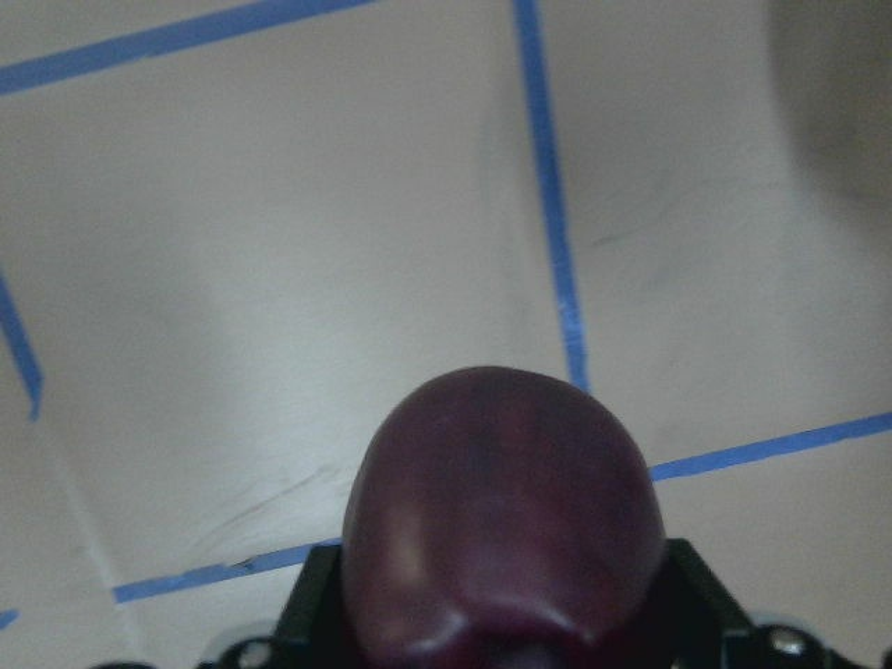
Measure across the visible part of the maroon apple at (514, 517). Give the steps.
Actual span ≈ 6.1 cm
Edges: (346, 517), (659, 517)
Span in the image = 659 - 346 = 313 px
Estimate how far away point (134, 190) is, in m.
0.273
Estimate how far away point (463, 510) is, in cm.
11.1
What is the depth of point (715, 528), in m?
0.333
